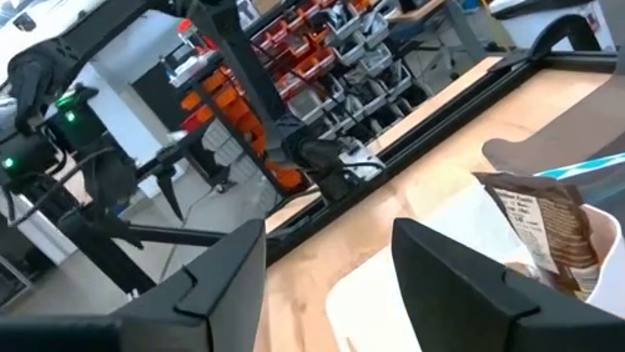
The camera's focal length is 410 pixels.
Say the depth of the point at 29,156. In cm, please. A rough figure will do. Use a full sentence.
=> The distance between the lens and the point at 29,156 is 47cm.
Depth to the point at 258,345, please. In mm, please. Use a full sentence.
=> Looking through the camera, the point at 258,345 is about 517mm away.
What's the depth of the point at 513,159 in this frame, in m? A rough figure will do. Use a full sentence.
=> The z-distance from the camera to the point at 513,159 is 0.40m.
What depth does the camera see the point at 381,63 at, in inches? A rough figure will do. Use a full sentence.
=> The distance from the camera to the point at 381,63 is 87in.
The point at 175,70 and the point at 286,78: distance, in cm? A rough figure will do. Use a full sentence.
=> The distance from the point at 175,70 to the point at 286,78 is 82cm.
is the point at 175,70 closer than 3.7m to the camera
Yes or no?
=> yes
